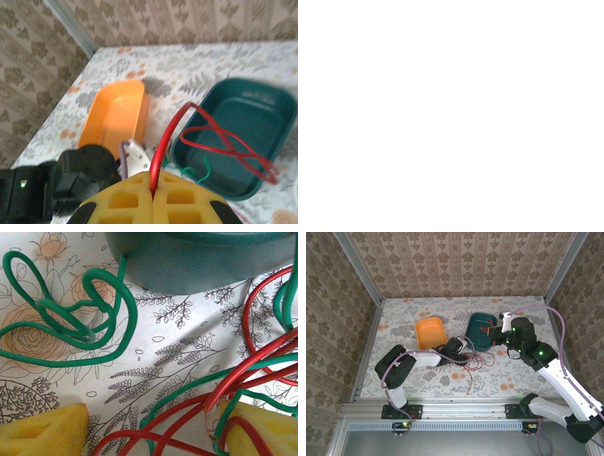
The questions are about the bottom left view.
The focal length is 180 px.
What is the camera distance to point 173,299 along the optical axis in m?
0.110

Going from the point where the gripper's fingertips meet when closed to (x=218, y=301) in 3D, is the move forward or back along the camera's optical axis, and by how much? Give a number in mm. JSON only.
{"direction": "forward", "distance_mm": 18}

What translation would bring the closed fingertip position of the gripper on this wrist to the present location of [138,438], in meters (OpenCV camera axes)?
(-0.007, 0.010, -0.008)

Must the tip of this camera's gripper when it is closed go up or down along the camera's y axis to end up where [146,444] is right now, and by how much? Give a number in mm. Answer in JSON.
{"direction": "down", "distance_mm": 18}

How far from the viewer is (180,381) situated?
10.2cm

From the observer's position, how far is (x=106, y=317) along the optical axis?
10.5cm

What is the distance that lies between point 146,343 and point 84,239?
3.00 inches

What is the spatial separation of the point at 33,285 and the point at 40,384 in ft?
0.189

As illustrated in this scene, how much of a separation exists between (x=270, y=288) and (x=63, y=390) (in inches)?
5.47

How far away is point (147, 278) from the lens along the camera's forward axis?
0.282ft

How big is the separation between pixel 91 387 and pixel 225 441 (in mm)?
73

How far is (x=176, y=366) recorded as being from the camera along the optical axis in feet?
0.338

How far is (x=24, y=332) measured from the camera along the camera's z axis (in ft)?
0.331

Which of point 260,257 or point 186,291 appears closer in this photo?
point 260,257

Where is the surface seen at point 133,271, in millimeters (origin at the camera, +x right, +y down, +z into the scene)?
(-8, -34, 85)

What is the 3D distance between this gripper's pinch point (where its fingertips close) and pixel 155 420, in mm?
8

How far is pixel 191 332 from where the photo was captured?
0.351 feet

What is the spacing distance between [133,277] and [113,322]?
0.112 ft

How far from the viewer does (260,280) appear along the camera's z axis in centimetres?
11.6

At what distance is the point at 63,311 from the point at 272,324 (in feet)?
0.382

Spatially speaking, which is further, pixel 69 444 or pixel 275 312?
pixel 275 312

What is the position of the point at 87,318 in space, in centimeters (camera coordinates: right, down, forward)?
(-3.7, -1.5, 10.5)

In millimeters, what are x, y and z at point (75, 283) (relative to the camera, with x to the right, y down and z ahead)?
(-45, -36, 108)

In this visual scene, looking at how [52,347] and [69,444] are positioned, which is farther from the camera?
[52,347]

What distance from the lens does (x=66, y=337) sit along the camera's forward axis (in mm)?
84
